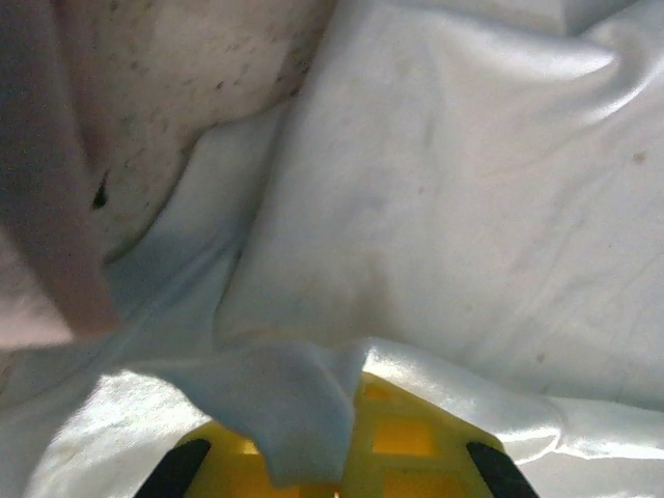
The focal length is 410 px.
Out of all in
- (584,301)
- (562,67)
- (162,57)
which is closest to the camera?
(162,57)

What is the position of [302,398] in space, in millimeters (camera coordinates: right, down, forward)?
(-6, 29, 78)

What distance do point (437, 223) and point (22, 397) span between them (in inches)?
7.13

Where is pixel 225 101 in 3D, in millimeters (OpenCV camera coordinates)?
(-38, -52, 142)

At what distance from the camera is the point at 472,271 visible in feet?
0.657

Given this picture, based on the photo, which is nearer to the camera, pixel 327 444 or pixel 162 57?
pixel 327 444

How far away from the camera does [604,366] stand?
0.258 meters

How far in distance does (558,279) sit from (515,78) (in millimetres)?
113

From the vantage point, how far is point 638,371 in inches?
10.70

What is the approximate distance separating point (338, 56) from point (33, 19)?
0.098m

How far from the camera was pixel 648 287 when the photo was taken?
24.8cm

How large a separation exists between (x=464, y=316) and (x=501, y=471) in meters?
0.159

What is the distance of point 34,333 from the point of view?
0.092m

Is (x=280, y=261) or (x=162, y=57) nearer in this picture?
(x=162, y=57)

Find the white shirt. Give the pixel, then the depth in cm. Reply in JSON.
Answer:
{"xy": [446, 208], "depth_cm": 18.4}

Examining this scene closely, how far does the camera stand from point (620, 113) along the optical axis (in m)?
0.201

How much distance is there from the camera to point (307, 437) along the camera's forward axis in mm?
67

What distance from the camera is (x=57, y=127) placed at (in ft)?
0.274
